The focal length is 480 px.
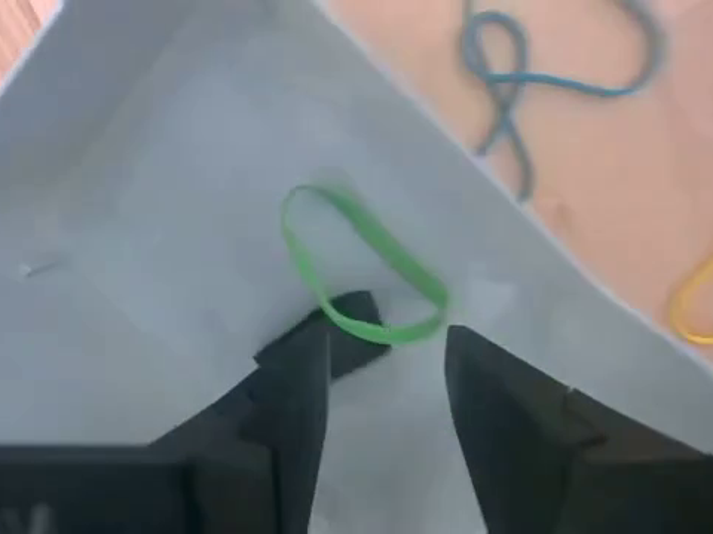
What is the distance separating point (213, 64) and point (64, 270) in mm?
96

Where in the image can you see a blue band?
[536, 74]

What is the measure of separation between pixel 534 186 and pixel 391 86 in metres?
0.061

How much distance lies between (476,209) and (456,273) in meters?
0.024

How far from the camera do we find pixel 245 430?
60 mm

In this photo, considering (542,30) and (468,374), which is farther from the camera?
(542,30)

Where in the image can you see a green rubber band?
(361, 267)

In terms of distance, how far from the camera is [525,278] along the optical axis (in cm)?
17.9

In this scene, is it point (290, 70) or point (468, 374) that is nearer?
point (468, 374)

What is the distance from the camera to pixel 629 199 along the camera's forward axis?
0.172 m

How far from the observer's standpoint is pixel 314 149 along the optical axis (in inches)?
6.81

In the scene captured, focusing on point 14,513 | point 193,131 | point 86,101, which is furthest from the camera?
point 193,131

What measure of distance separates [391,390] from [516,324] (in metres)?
0.054

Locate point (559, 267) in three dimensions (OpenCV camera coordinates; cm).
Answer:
(7.4, 0.0, 17.9)

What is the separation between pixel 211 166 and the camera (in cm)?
17.6

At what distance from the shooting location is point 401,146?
171 millimetres

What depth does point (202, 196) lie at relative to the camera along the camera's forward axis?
17.8 centimetres

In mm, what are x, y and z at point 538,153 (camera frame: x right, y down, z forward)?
(63, -40, 170)

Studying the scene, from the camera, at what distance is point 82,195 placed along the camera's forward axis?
0.179 m
